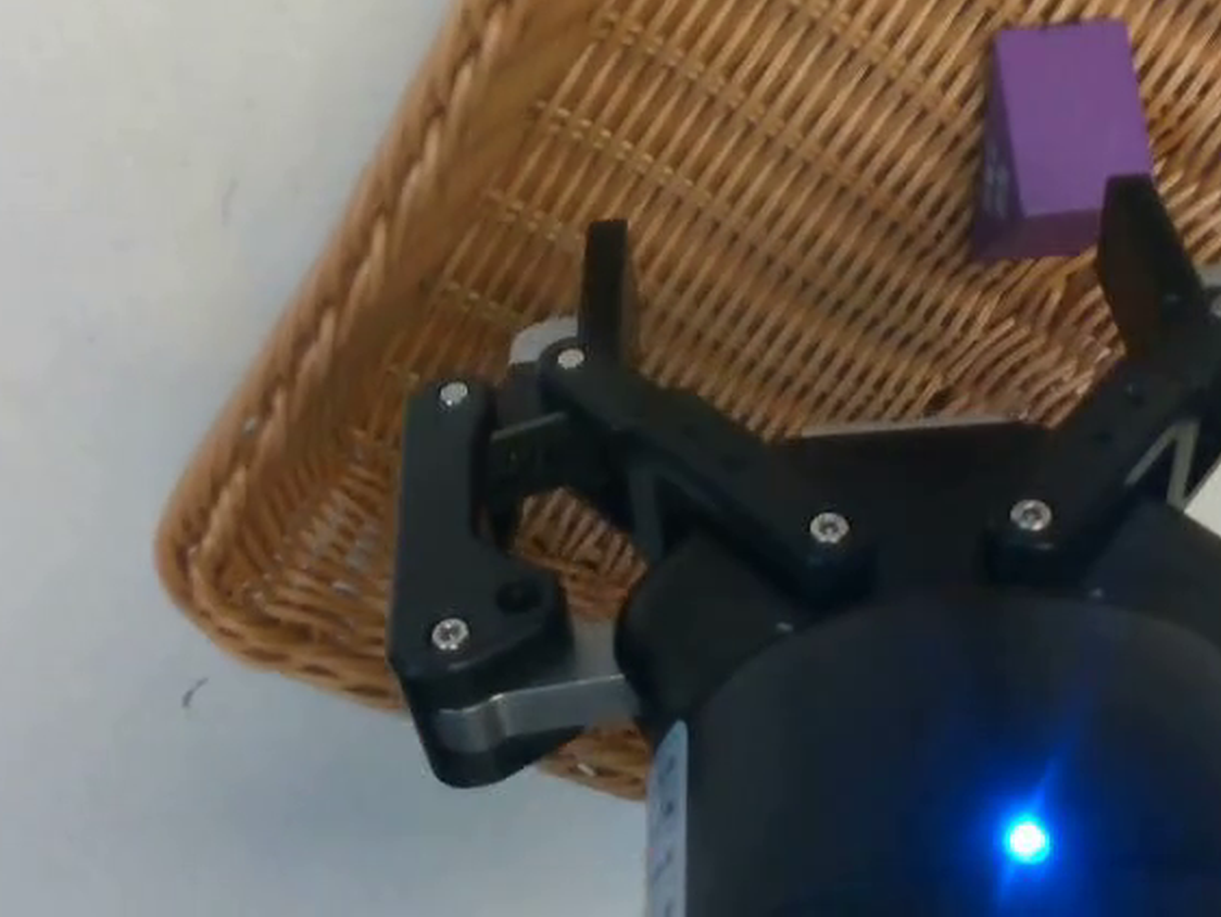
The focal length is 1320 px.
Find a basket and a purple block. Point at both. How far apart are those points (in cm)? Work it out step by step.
Basket: at (733, 64), depth ≈ 30.3 cm
Purple block: at (1065, 122), depth ≈ 29.0 cm
Offset across the image ≈ 7.4 cm
Depth offset = 30.3 - 29.0 = 1.3 cm
Distance = √(offset across the image² + depth offset²) = √(7.4² + 1.3²) = 7.5 cm
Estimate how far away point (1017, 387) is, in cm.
34.2
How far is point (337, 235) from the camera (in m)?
0.265
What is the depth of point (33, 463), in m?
0.372
